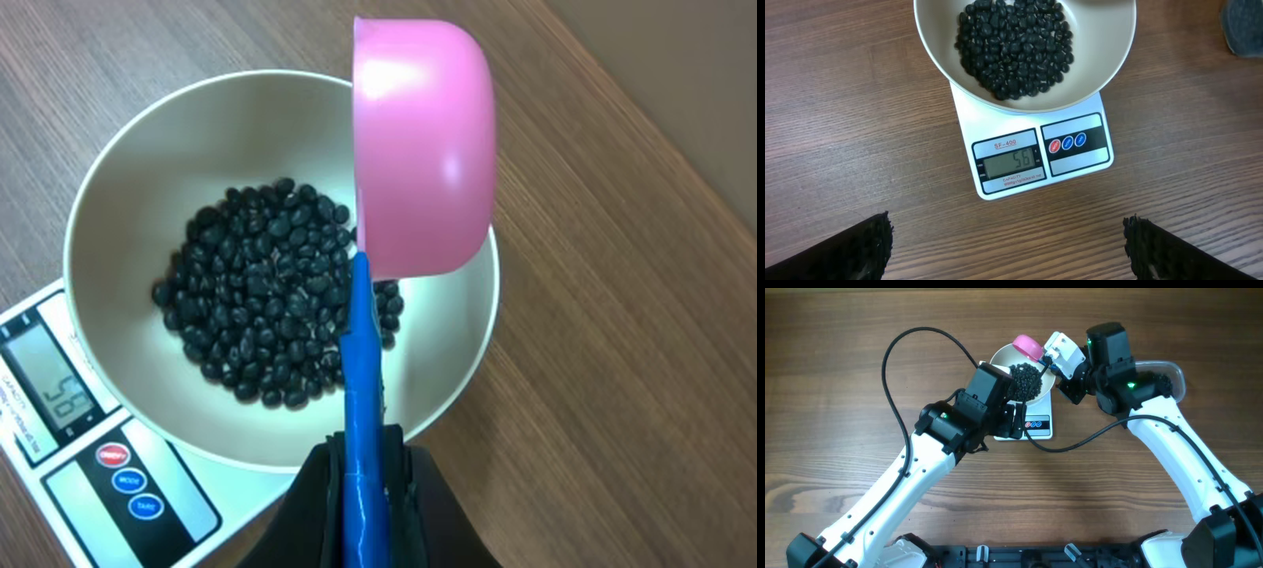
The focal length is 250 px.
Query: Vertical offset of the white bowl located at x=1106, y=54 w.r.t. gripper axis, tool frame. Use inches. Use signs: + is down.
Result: -1.8
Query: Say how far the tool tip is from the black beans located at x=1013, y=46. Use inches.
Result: 7.5
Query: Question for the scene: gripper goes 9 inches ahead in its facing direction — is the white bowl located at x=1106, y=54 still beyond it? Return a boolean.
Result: false
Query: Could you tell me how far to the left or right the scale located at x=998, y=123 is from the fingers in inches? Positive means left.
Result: 0.7
